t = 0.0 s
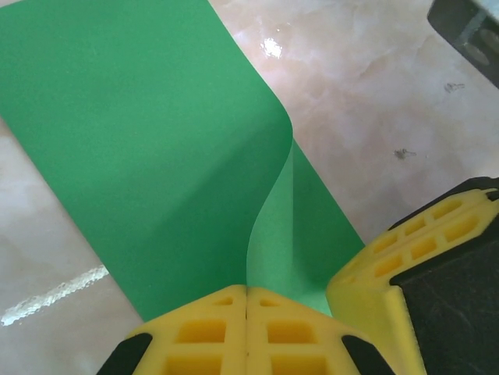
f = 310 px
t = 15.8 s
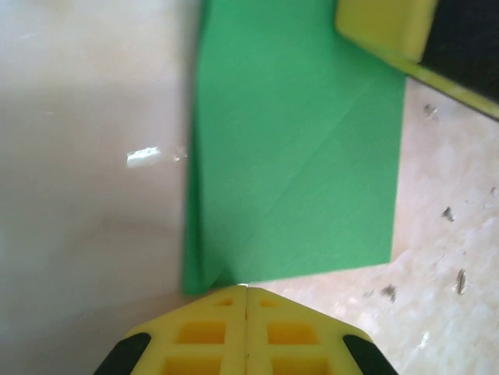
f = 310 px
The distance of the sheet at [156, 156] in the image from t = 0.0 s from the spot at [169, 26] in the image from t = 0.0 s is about 5.8 centimetres.
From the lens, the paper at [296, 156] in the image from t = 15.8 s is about 10.3 centimetres away.
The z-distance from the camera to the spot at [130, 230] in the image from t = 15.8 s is 7.9 centimetres.
